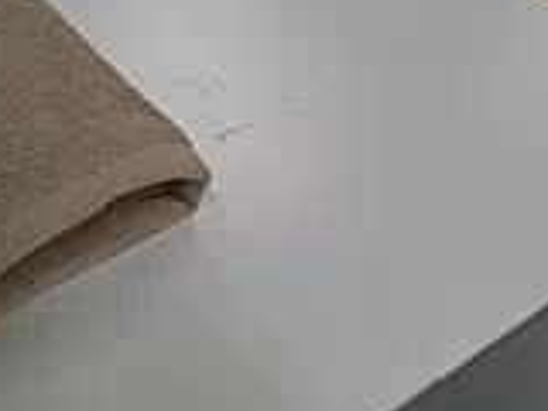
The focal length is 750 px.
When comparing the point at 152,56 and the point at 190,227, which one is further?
the point at 152,56

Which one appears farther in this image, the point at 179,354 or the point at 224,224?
the point at 224,224

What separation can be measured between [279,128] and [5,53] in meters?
0.123

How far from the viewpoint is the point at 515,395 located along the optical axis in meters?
1.321

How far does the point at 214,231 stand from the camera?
28.9 cm

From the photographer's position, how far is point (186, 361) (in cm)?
24.7

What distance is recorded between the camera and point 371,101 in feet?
1.241

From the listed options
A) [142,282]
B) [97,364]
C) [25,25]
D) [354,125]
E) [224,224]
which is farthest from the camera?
[354,125]

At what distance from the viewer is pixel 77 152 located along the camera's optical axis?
26.7 centimetres

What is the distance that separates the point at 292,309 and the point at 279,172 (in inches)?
2.77

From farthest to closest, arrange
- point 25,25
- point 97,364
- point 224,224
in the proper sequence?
1. point 25,25
2. point 224,224
3. point 97,364

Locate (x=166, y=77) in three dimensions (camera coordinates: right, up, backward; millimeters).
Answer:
(-50, 60, -343)

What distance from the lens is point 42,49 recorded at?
12.38 inches

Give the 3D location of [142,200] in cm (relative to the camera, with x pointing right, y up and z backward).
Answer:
(-5.1, 0.2, -28.7)

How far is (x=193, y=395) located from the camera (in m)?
0.240

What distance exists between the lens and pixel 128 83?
12.38 inches

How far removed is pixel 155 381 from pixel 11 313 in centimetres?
5.2

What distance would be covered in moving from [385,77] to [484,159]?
6.8 cm

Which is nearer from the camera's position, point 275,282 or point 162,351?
point 162,351

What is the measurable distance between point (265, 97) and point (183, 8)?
0.073m

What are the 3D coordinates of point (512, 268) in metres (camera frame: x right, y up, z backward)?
(0.103, -0.027, -0.326)

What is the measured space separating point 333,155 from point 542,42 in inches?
8.44

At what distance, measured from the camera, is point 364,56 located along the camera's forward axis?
1.326 feet
